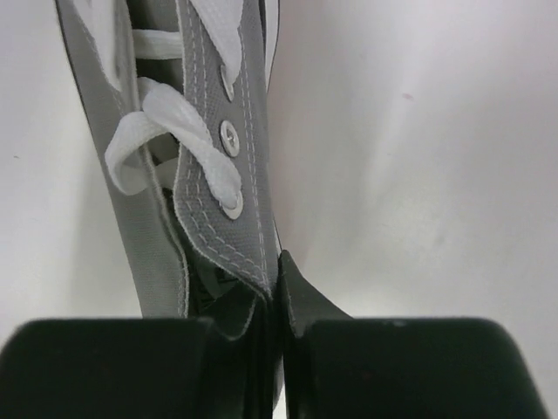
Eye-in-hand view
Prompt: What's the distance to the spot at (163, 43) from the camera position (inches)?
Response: about 3.9 inches

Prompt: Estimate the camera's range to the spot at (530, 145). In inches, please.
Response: about 6.2 inches

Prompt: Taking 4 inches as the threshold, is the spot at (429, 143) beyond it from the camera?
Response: yep

